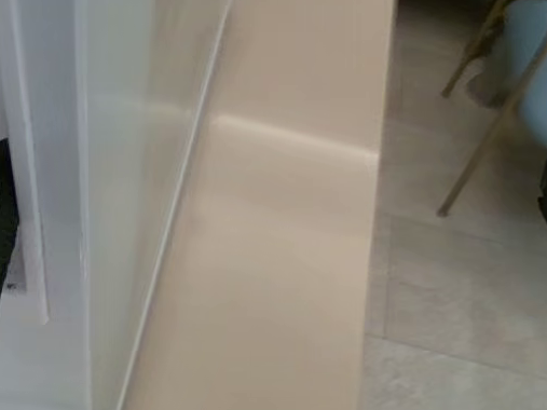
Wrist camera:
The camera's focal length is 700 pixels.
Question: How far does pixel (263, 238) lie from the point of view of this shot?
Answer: approx. 400 mm

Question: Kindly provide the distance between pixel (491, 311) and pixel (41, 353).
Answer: approx. 1647 mm

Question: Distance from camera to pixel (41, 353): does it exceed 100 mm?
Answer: yes

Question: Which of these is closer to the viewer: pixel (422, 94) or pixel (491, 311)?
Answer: pixel (491, 311)

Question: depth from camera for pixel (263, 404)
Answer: approx. 339 mm

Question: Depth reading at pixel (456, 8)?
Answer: approx. 2398 mm

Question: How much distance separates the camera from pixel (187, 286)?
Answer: approx. 371 mm

